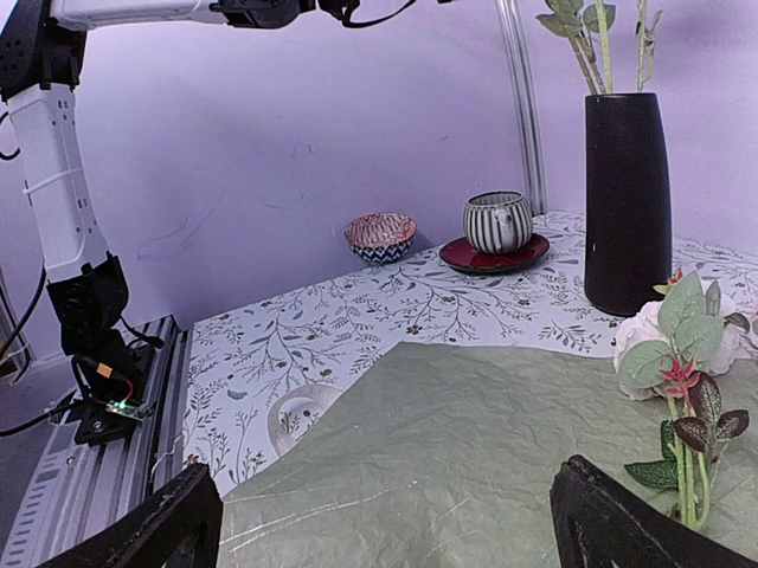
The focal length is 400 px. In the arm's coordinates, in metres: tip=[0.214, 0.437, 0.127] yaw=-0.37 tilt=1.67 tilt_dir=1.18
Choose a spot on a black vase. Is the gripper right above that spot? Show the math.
Black vase: pixel (628, 257)
Spot straight below the gripper: below the image
Offset right in the image ≈ 0.224 m
Offset up in the image ≈ 0.242 m
Image right, in the arm's axes = (cos(yaw), sin(yaw)) = (cos(-0.37), sin(-0.37)) = (0.932, -0.362)
Image up, in the arm's axes = (-sin(yaw), cos(yaw)) = (0.362, 0.932)
Move = offset right × image right + offset up × image up = 0.224 × (0.932, -0.362) + 0.242 × (0.362, 0.932) = (0.296, 0.144) m
New position = tip + move = (0.214, 0.437) + (0.296, 0.144) = (0.510, 0.581) m
Distance to move = √(0.296² + 0.144²) = 0.329 m
Lined up (within 0.02 m)? 0.329 ≥ 0.02, so no
